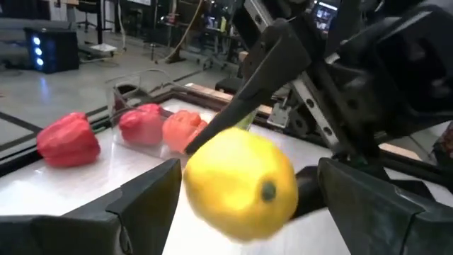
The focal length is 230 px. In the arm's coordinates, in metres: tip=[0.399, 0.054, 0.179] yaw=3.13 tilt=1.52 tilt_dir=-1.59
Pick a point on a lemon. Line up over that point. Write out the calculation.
Lemon: pixel (239, 179)
Spot straight below the gripper: (250, 169)
Offset right in the image ≈ -0.005 m
Offset up in the image ≈ -0.010 m
Image right, in the arm's axes = (cos(yaw), sin(yaw)) = (cos(3.13), sin(3.13)) = (-1.000, 0.012)
Image up, in the arm's axes = (-sin(yaw), cos(yaw)) = (-0.012, -1.000)
Move = offset right * image right + offset up * image up = -0.005 * (-1.000, 0.012) + (-0.010) * (-0.012, -1.000) = (0.005, 0.010) m
Target = tip + move = (0.399, 0.054) + (0.005, 0.010) = (0.404, 0.064) m
Distance to move = sqrt(0.005^2 + 0.010^2) = 0.011 m
Lined up before moving (within 0.02 m)? 0.011 < 0.02, so yes
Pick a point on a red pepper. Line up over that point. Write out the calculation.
Red pepper: pixel (66, 141)
Spot straight below the gripper: (250, 169)
Offset right in the image ≈ -0.214 m
Offset up in the image ≈ 0.192 m
Image right, in the arm's axes = (cos(yaw), sin(yaw)) = (cos(3.13), sin(3.13)) = (-1.000, 0.012)
Image up, in the arm's axes = (-sin(yaw), cos(yaw)) = (-0.012, -1.000)
Move = offset right * image right + offset up * image up = -0.214 * (-1.000, 0.012) + 0.192 * (-0.012, -1.000) = (0.212, -0.195) m
Target = tip + move = (0.399, 0.054) + (0.212, -0.195) = (0.611, -0.141) m
Distance to move = sqrt(0.212^2 + (-0.195)^2) = 0.288 m
Lined up before moving (within 0.02 m)? 0.288 >= 0.02, so no
